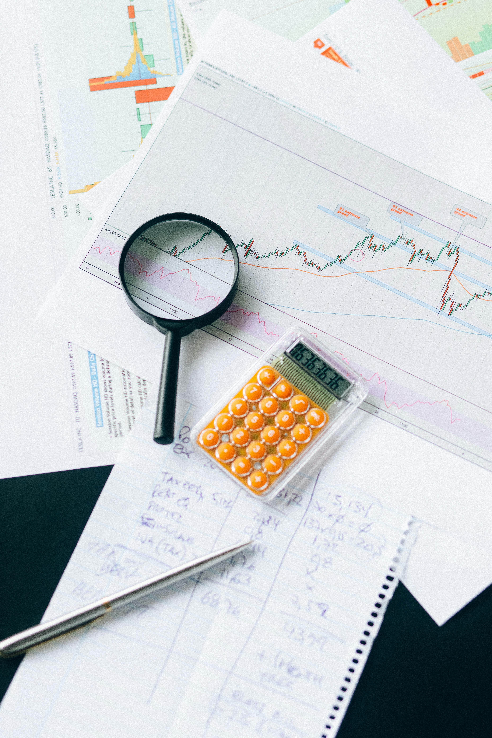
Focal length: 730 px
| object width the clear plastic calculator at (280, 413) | 6 centimeters |
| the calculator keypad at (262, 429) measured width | 5 centimeters |
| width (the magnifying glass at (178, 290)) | 6 centimeters |
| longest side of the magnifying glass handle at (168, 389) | 6 centimeters |
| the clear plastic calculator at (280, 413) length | 9 centimeters |
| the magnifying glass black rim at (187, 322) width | 7 centimeters |
